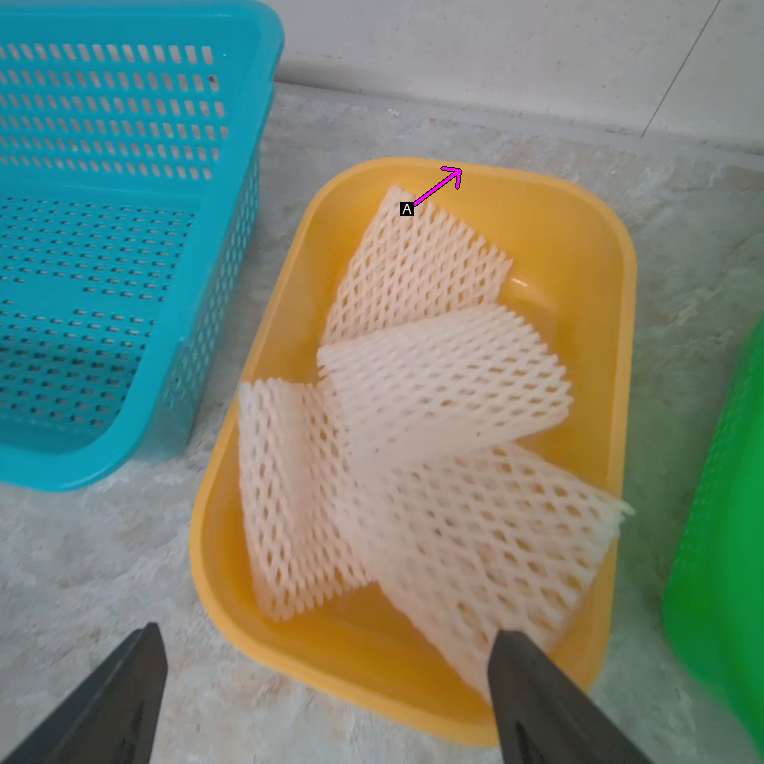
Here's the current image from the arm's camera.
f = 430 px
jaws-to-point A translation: right by 7.1cm, up by 9.0cm and forward by 20.0cm
